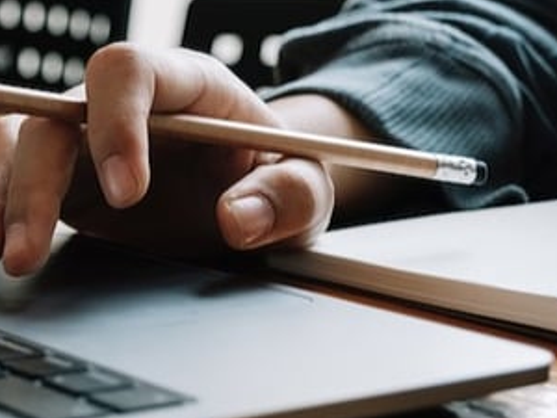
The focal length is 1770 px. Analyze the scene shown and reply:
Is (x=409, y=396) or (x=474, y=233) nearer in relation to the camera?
(x=409, y=396)

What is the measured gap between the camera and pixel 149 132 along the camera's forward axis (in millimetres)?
700

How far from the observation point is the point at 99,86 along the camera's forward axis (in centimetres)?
67

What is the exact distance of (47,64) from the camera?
1.52m

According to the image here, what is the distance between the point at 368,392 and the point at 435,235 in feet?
0.82

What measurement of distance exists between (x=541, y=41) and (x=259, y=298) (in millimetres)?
473

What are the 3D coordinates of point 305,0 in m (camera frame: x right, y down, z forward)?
(0.02, -0.15, 1.29)

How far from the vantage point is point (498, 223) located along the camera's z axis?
76cm

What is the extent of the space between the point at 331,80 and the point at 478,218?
161 millimetres

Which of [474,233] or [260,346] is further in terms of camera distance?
[474,233]

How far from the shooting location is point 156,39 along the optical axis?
3.16 meters

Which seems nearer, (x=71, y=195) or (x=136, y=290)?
(x=136, y=290)

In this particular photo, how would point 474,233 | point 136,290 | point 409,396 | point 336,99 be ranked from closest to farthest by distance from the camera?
1. point 409,396
2. point 136,290
3. point 474,233
4. point 336,99

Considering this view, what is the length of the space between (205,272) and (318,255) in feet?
0.22

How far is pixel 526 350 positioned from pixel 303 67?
50cm

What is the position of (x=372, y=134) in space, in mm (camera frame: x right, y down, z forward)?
(46, -37, 887)

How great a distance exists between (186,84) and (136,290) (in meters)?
0.11

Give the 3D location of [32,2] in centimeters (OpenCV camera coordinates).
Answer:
(-22, -18, 155)

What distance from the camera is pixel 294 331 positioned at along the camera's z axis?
562 mm

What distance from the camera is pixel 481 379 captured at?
522 millimetres

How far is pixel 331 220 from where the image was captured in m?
0.82

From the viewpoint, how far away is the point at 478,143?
915 mm

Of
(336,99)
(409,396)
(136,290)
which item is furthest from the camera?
(336,99)
